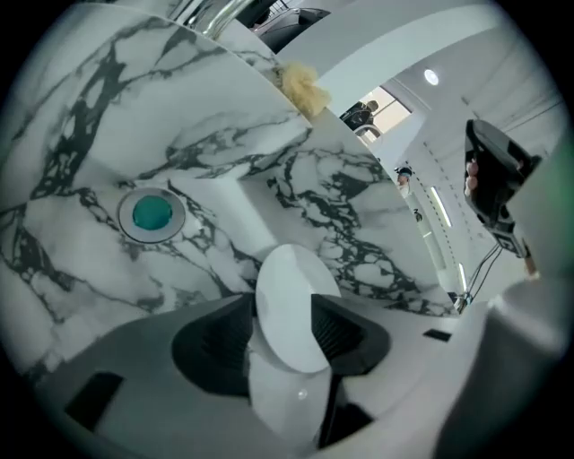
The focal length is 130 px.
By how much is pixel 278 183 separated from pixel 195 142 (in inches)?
6.14

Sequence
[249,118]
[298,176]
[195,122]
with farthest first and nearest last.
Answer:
1. [298,176]
2. [249,118]
3. [195,122]

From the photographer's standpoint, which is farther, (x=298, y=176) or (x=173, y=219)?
(x=298, y=176)

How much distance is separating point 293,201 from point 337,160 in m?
0.10

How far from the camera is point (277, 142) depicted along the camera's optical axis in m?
0.16

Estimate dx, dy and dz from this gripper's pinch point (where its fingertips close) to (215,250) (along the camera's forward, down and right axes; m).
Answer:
(0.003, -0.034, -0.071)

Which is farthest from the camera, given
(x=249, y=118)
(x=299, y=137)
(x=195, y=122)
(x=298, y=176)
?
(x=298, y=176)

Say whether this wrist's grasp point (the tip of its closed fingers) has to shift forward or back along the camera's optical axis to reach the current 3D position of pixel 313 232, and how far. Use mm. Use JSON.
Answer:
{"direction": "forward", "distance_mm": 115}

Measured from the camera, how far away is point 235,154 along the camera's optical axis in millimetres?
144

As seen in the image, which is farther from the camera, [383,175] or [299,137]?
[299,137]

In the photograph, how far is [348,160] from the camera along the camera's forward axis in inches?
6.74

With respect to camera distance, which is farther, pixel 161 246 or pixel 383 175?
pixel 383 175

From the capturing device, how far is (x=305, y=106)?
0.13 metres

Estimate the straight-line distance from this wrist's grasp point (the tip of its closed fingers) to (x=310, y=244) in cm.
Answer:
12.7

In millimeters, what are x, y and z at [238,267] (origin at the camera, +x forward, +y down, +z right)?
(119, 36, -44)

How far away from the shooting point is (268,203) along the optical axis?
0.22 m

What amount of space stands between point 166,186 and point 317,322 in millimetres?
183

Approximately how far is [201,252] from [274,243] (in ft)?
0.30

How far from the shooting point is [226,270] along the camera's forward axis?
0.361ft

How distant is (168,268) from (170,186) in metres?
0.08

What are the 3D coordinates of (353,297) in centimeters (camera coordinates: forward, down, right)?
(21.1, 12.2, 12.1)

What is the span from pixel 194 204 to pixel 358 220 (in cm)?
20.9

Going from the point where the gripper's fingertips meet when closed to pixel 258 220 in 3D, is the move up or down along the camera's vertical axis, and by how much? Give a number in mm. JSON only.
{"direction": "up", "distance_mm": 65}

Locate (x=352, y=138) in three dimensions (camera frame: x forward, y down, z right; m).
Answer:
(0.160, -0.128, 0.094)

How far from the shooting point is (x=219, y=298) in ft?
0.31

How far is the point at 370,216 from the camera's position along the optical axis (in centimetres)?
17.4

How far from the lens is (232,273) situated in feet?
0.37
